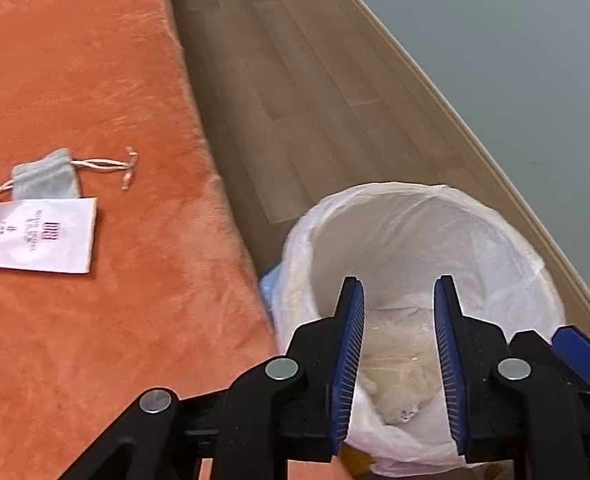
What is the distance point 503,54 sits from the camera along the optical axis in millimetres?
889

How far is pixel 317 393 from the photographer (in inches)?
3.31

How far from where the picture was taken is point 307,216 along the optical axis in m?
0.344

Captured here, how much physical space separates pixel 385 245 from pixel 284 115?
76.4cm

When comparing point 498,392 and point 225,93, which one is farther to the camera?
point 225,93

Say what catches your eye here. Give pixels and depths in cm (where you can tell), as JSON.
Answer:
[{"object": "white paper card", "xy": [41, 237], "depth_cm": 31.6}, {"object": "orange bed", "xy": [19, 41]}, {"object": "small grey drawstring pouch", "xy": [48, 173], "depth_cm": 35.1}, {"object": "white liner", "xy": [417, 227], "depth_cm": 42.1}]

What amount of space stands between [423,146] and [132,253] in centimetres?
97.3

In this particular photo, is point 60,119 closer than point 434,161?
Yes

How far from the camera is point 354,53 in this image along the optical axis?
1.297 meters

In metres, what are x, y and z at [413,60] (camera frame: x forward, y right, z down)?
(1.211, 0.361, -0.566)

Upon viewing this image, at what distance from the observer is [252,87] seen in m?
1.154

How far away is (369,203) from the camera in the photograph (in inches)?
14.75

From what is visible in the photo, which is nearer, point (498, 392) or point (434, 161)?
point (498, 392)

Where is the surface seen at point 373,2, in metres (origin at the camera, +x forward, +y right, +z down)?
(1.303, 0.245, -0.830)

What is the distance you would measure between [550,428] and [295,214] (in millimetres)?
915

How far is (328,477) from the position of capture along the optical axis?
28.0 centimetres

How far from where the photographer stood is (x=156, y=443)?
7.0 cm

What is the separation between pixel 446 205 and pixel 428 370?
0.205 m
